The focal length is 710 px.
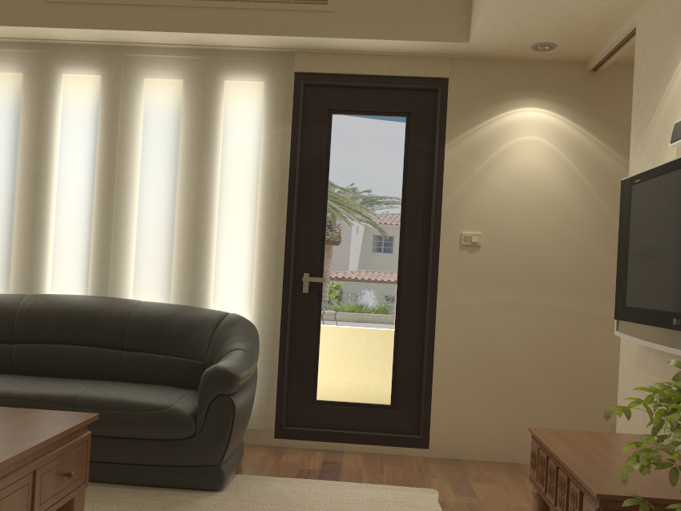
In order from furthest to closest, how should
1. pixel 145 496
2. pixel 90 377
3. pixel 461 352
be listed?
pixel 461 352 > pixel 90 377 > pixel 145 496

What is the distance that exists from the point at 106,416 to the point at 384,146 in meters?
2.42

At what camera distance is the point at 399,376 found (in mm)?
4633

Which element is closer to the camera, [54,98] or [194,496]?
[194,496]

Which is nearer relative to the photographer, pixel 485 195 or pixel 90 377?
pixel 90 377

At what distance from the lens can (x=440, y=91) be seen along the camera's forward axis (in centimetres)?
465

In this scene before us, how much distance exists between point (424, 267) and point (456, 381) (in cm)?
76

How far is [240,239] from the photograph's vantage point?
4668mm

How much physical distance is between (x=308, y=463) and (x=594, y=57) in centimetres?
304

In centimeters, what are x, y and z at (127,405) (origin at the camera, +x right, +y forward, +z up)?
(-109, 363, -77)

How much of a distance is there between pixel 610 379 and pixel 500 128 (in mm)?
1759

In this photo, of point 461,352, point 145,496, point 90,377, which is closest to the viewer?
point 145,496

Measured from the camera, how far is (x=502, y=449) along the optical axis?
457cm

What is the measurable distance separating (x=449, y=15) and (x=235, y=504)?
3.07 m

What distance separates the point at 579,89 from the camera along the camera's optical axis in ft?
15.1

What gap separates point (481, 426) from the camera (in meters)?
4.58

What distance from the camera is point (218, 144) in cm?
470

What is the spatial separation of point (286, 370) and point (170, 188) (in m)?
1.43

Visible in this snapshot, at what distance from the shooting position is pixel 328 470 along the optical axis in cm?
414

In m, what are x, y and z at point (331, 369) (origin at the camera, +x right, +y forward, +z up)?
(-0.06, 4.69, -0.76)

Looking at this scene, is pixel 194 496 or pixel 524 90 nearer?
pixel 194 496

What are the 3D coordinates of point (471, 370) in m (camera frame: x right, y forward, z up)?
(0.85, 4.59, -0.74)

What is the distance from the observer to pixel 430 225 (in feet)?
15.2
